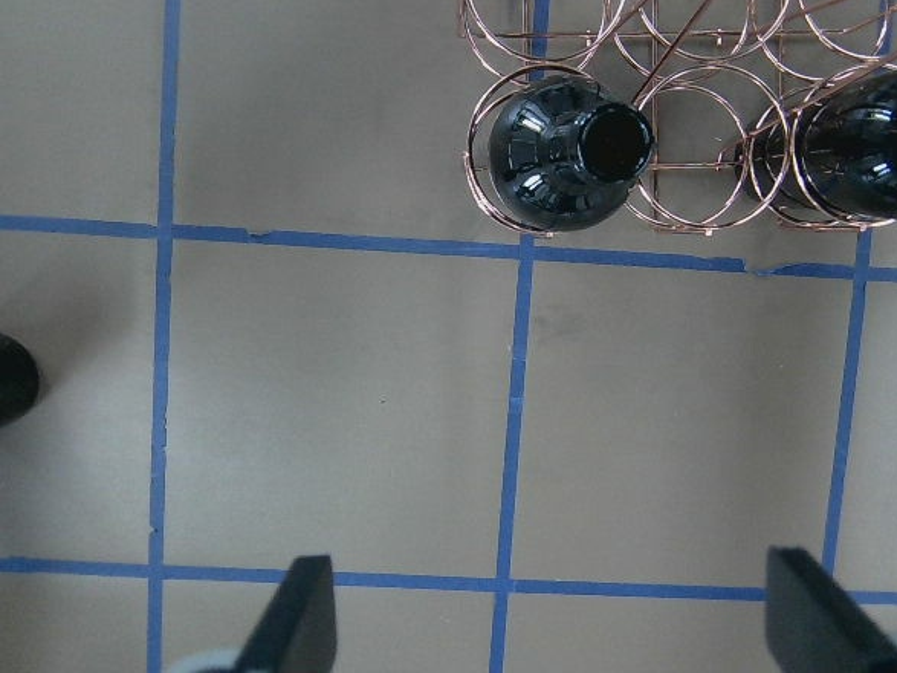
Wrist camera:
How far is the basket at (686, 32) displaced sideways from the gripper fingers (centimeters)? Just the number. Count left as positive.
-11.6
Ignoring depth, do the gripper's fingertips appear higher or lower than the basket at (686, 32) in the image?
lower
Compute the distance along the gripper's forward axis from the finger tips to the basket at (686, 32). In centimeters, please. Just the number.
32.8
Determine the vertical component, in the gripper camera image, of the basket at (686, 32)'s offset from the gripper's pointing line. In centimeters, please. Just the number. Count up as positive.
21.0
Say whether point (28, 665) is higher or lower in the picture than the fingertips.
lower
